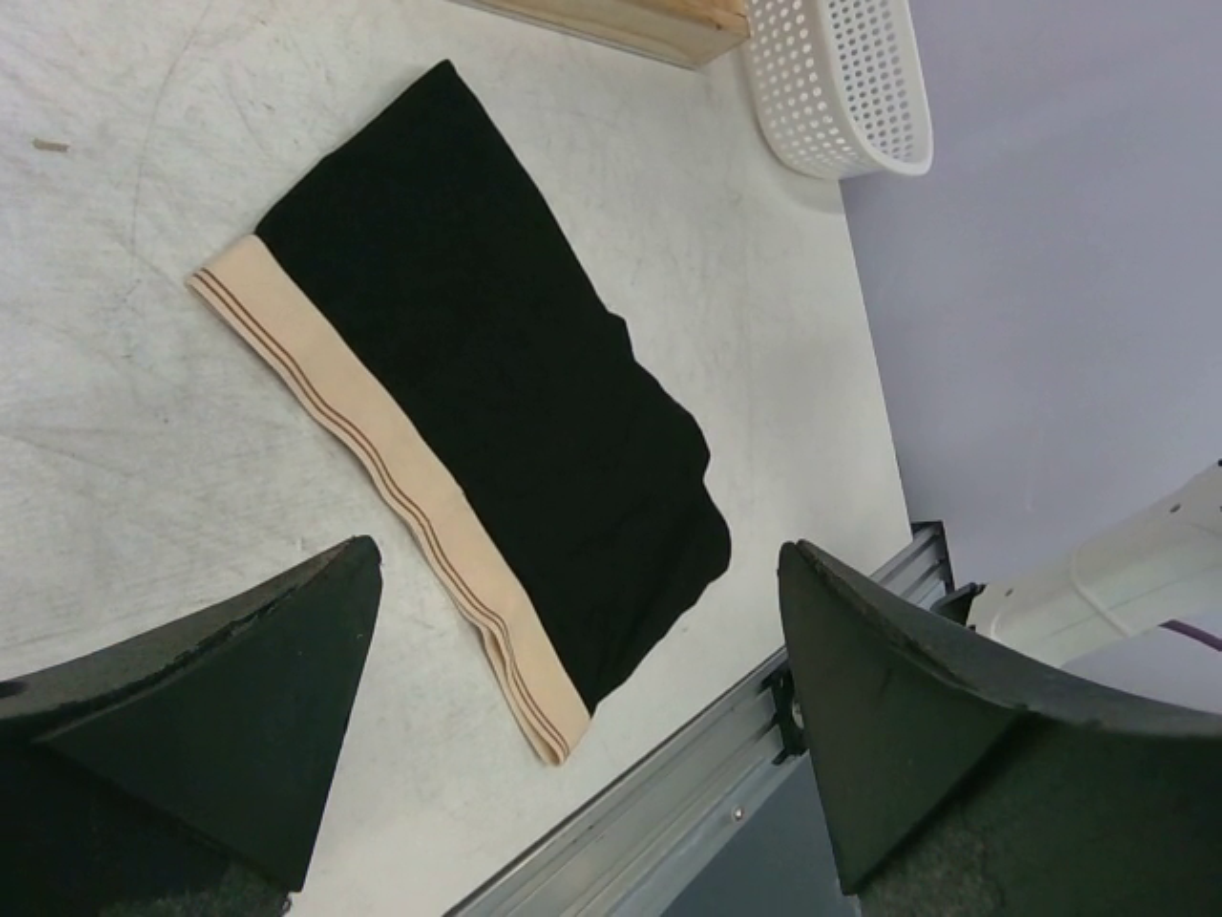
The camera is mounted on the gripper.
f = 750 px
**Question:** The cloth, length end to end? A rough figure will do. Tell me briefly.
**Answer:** The length of the cloth is about 0.32 m.

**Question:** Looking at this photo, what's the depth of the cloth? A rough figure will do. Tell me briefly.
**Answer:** The camera is separated from the cloth by 0.37 m.

